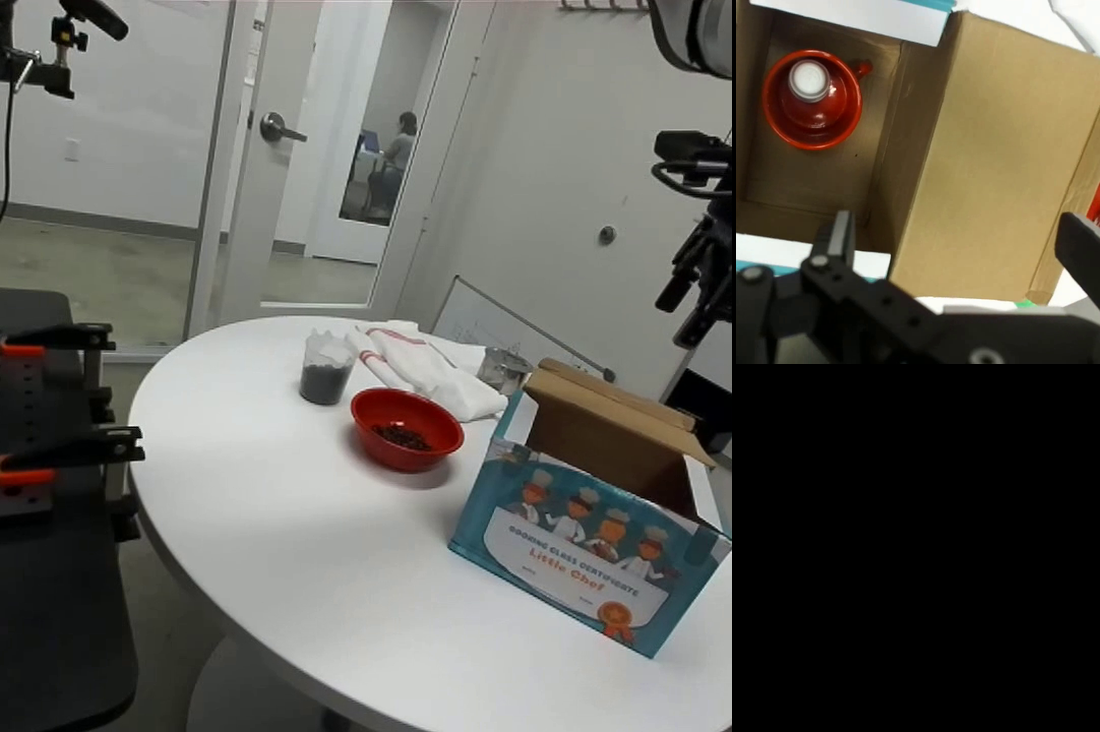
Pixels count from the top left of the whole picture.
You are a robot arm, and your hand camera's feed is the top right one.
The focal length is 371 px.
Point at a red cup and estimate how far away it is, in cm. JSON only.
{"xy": [844, 114], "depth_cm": 38.2}
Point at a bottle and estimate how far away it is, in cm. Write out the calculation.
Pixel: (809, 80)
Edges: (809, 59), (809, 103)
Apparent span = 103 - 59 = 44 px
Actual span: about 4.1 cm
Depth = focal length * actual span / apparent span = 371 * 4.1 / 44 = 34.6 cm
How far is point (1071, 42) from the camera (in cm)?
44.2
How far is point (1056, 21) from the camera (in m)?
0.430
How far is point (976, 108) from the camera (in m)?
0.270
